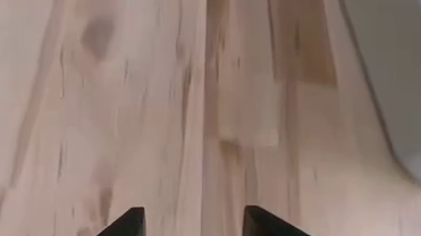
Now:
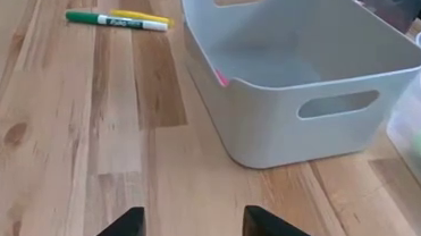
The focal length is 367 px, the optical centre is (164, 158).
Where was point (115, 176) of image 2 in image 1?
[243, 148]
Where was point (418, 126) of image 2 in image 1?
out of view
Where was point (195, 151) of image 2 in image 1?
[348, 135]
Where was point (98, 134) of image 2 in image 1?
[217, 69]
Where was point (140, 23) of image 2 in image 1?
out of view
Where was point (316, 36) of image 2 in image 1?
out of view
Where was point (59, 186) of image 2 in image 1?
[165, 145]
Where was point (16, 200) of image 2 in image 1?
[103, 153]
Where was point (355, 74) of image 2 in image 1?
out of view
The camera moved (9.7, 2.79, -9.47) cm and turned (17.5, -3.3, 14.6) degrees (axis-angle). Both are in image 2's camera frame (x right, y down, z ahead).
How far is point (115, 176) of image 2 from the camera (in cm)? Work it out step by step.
Same point in image 1: (243, 148)
Lens distortion: small
With the camera's turn undone = (243, 148) rotated by (-17.5, 3.3, -14.6) degrees = (278, 238)
Shift in x = 278 − 115 = 163 px
Pixels from centre = 278 − 164 = 114 px
Depth = (focal length × move right − pixels from centre × move ahead) / shift = (367 × 9.7 − 114 × (-9.47)) / 163 = (3559.9 − (-1079.58)) / 163 = 4639.48 / 163 = 28.5 cm
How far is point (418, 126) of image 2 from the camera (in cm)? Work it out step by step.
Same point in image 1: out of view, so can't triangulate
Estimated depth ≈ 31.6 cm
